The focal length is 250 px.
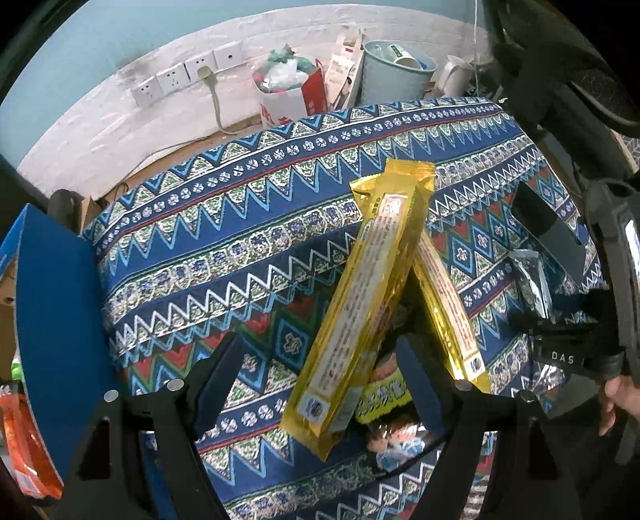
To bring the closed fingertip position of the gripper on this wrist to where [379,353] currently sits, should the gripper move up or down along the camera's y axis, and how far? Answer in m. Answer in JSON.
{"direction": "down", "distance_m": 0.022}

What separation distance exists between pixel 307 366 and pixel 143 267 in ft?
0.543

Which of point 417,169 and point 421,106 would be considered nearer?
point 417,169

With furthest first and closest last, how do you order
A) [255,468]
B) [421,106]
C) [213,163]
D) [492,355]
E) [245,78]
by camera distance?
[245,78]
[421,106]
[213,163]
[492,355]
[255,468]

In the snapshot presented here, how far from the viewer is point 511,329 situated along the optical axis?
0.184 m

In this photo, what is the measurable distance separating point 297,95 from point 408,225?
519mm

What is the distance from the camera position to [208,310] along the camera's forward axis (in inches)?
7.08

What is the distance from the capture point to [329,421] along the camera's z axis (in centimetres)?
12.4

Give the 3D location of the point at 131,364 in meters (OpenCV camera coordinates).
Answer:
(-0.159, 0.080, 0.152)

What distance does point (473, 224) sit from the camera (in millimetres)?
226

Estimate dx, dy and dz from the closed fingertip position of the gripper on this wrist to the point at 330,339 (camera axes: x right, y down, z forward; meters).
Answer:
(0.007, 0.006, 0.010)

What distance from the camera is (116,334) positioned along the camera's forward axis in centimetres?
16.2

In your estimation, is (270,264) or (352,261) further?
(270,264)

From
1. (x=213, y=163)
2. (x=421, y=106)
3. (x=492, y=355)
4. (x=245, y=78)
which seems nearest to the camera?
(x=492, y=355)

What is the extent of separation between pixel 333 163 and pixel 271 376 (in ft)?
0.660

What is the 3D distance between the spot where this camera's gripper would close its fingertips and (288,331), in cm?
6.0

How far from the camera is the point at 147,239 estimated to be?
7.41 inches

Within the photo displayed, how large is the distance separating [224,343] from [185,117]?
80.0 cm

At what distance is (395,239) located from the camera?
0.476ft

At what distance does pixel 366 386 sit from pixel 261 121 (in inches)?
34.41

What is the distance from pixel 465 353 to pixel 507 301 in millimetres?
103

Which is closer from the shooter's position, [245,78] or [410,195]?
[410,195]

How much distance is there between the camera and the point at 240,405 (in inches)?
6.17

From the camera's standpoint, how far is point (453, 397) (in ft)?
0.214

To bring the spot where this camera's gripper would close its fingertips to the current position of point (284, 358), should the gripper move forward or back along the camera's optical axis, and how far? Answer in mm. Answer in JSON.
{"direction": "forward", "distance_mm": 46}

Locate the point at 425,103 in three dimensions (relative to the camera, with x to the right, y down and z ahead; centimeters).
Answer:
(14.3, -22.2, 24.9)

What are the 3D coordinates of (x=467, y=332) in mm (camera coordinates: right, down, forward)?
(111, 47, 155)
